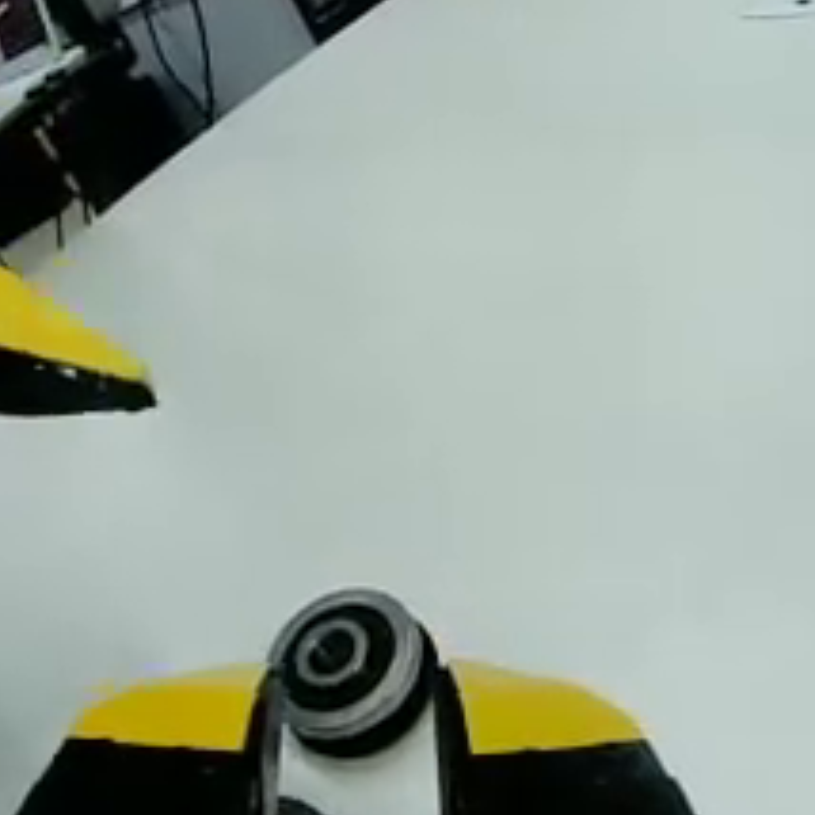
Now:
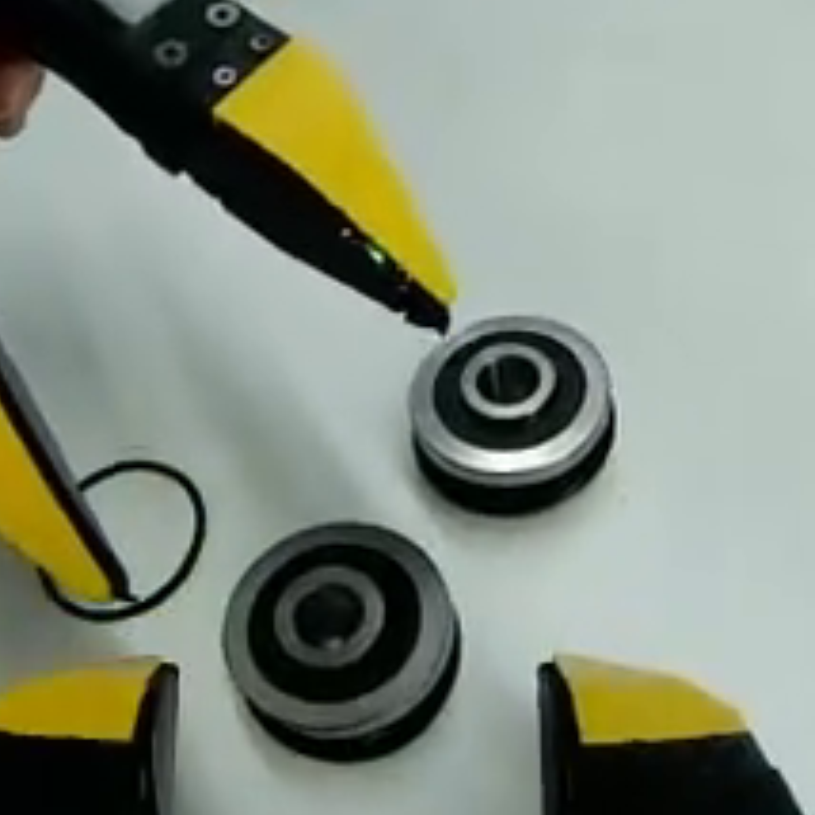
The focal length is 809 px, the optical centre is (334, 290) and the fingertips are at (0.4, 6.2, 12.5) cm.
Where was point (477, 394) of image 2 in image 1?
[314, 671]
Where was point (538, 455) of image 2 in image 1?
[376, 698]
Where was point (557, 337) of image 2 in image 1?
[369, 602]
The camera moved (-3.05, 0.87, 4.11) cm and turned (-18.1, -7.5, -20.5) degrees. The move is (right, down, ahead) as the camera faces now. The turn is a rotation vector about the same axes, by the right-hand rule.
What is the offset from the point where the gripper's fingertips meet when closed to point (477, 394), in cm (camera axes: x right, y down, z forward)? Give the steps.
Match in image 1: (314, 671)
Lens distortion: too large to triangulate
Depth by eye ≈ 15.9 cm
Right of the camera = (x − centre x) × depth ÷ focal length = (477 − 334) × 15.9 ÷ 809 = 2.8 cm
Down from the camera = (y − centre y) × depth ÷ focal length = (394 − 290) × 15.9 ÷ 809 = 2.0 cm
Offset = (right, down, depth) − fingertips = (2.8, 2.0, 15.9) − (0.4, 6.2, 12.5) = (2.4, -4.2, 3.4) cm
Between the fingers? no
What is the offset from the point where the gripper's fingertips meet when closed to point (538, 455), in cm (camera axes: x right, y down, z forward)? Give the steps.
Match in image 1: (376, 698)
Lens distortion: too large to triangulate
Depth by eye ≈ 14.8 cm
Right of the camera ≈ 3.9 cm
Down from the camera ≈ 3.1 cm
Offset = (right, down, depth) − fingertips = (3.9, 3.1, 14.8) − (0.4, 6.2, 12.5) = (3.5, -3.1, 2.3) cm
Between the fingers? no
